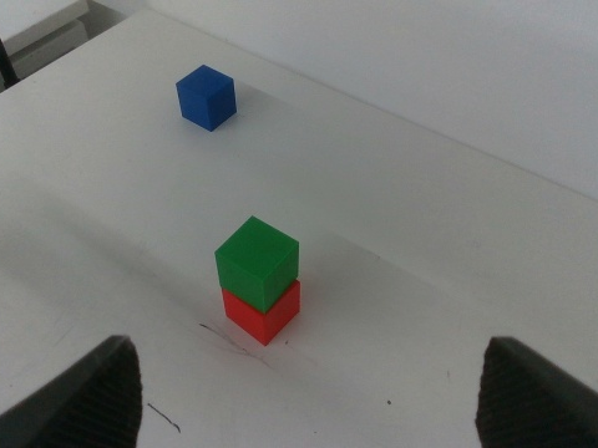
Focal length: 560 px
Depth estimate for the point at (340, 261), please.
22.6 inches.
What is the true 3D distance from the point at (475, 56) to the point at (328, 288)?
11.7 inches.
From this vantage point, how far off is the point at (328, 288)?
21.8 inches.
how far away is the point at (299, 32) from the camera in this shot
28.9 inches.
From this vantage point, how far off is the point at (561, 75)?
22.6 inches.
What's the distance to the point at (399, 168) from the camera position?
26.2 inches.
